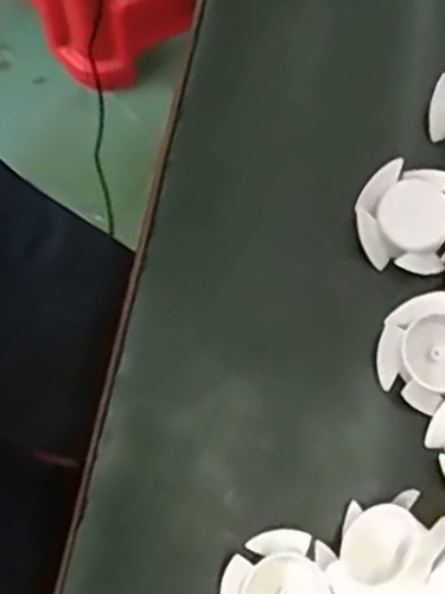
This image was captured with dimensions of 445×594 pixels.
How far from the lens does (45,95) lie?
1133 millimetres

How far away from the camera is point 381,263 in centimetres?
29.8

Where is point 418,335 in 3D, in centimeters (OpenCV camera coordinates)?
(7.1, 1.4, 29.2)

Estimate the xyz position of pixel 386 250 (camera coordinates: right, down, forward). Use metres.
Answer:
(0.059, -0.017, 0.294)

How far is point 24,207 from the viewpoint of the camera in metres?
0.524

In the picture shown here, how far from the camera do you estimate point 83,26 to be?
1002mm

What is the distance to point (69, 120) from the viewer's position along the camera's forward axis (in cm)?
113.3

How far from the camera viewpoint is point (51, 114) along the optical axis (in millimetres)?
1136

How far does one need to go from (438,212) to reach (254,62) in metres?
0.284

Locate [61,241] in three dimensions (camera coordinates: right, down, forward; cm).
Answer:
(-9.9, -3.4, 52.5)

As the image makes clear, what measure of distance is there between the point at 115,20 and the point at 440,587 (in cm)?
82.7

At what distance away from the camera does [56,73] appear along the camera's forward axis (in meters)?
1.120

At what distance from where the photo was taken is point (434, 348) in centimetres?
28.9

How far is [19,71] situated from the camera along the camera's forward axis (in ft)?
3.710
